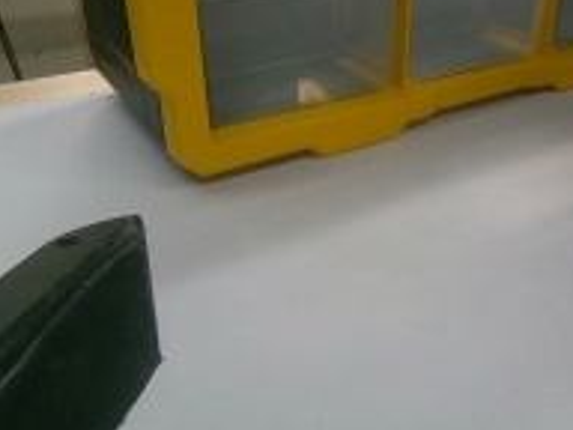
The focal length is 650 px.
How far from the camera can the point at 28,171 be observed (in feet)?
1.148

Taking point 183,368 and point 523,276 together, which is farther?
point 523,276

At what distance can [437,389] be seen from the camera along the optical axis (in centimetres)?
21.2

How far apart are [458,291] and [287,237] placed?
0.262ft

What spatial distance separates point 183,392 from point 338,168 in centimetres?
15.9

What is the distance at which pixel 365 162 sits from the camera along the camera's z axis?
34.7 centimetres

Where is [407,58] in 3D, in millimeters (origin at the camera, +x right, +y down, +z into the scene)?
(68, -88, 357)

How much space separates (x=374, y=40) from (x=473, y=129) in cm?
8.3

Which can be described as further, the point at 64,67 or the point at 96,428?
the point at 64,67

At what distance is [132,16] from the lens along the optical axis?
286mm

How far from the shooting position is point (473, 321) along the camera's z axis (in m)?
0.238

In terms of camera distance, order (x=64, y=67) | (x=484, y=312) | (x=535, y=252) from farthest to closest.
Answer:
(x=64, y=67) → (x=535, y=252) → (x=484, y=312)

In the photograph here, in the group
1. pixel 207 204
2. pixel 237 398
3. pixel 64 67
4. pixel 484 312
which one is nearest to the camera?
pixel 237 398

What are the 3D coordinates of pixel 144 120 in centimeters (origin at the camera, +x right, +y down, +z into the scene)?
(-7.3, -5.0, 35.9)

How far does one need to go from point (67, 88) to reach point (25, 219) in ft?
0.532

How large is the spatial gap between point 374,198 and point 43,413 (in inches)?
10.02

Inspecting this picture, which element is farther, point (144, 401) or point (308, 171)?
point (308, 171)

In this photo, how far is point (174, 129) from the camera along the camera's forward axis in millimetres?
307

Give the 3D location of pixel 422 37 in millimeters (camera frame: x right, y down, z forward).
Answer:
(78, -102, 364)

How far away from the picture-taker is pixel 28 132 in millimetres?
387

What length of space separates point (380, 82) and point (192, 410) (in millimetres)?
218

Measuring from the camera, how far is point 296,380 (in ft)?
0.722

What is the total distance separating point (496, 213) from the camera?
0.300 m
